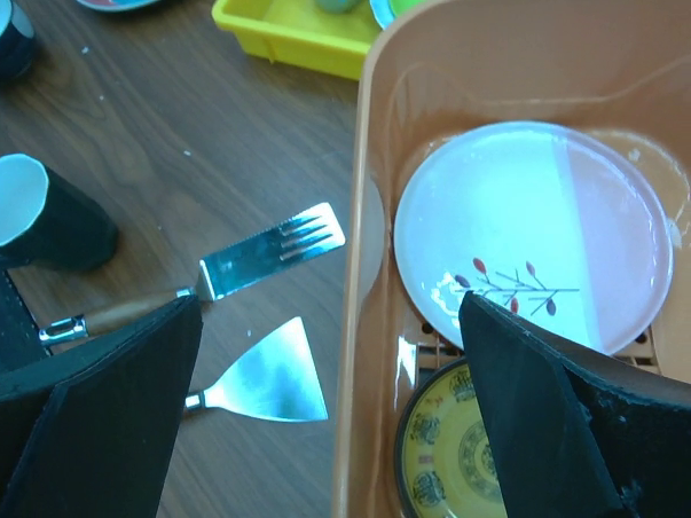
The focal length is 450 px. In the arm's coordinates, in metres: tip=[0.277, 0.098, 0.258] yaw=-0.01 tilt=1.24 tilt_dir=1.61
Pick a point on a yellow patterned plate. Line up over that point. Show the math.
Yellow patterned plate: at (445, 467)
Going straight down, the gripper lands at: (358, 343)
Gap right in the image: about 0.046 m
Gap up in the image: about -0.069 m
Image right, in the arm's axes = (cos(yaw), sin(yaw)) = (cos(-0.01), sin(-0.01)) = (1.000, -0.010)
Image up, in the arm's axes = (-sin(yaw), cos(yaw)) = (0.010, 1.000)
Move = gap right * image right + gap up * image up = 0.046 * (1.000, -0.010) + (-0.069) * (0.010, 1.000) = (0.045, -0.069) m
New position = tip + move = (0.277, 0.098) + (0.045, -0.069) = (0.322, 0.029) m
Length of the move = sqrt(0.045^2 + (-0.069)^2) = 0.082 m
Lined up before moving (within 0.02 m)? 0.082 >= 0.02, so no
